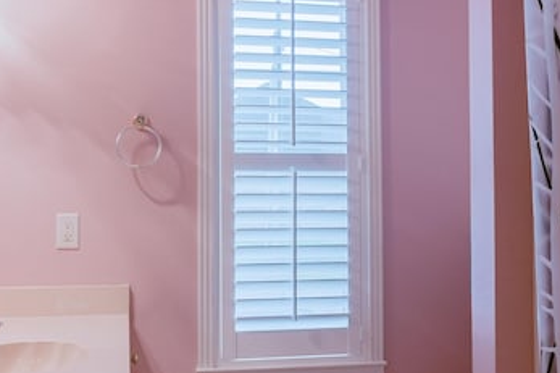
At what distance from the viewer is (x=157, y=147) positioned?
7.16 ft

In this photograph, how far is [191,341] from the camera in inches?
85.7

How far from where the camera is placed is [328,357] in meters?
2.26

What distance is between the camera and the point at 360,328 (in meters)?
2.29

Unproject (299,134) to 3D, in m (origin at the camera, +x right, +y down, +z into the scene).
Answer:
(0.07, -0.20, 2.27)

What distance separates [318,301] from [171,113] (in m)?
0.91

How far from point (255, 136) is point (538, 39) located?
120 cm

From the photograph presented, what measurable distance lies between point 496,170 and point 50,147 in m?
1.54

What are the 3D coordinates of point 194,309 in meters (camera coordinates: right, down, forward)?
(-0.32, 0.46, 2.18)

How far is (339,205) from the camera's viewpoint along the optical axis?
7.52 feet

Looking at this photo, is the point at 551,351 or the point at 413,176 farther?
the point at 413,176

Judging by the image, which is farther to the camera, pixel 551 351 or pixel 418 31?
pixel 418 31

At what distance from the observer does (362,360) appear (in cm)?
229

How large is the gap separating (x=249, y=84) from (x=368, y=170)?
57cm

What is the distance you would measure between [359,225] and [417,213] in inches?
9.9

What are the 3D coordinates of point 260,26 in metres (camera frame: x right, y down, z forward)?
(-0.07, -0.61, 2.25)

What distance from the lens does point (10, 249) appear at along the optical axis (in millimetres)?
2080

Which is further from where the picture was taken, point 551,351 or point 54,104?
point 54,104

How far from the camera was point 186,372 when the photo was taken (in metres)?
2.17

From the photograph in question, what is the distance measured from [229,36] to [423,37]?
0.79 metres

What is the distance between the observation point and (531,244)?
1341mm
